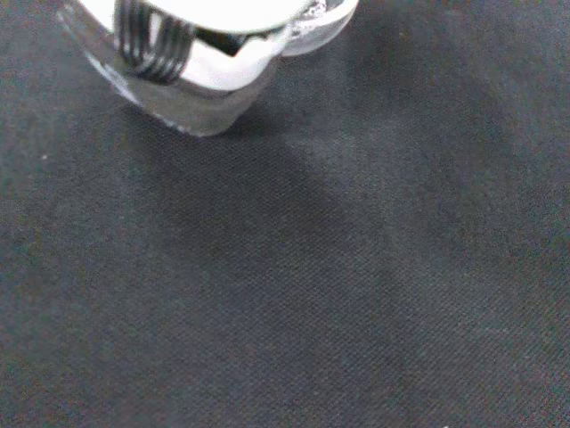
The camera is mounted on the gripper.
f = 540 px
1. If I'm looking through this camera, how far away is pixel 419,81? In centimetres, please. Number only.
14.8
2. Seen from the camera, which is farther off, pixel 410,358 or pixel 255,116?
pixel 255,116
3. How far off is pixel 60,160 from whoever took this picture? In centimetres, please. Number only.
11.8
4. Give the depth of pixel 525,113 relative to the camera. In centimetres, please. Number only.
14.9
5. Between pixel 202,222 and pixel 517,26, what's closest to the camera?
pixel 202,222
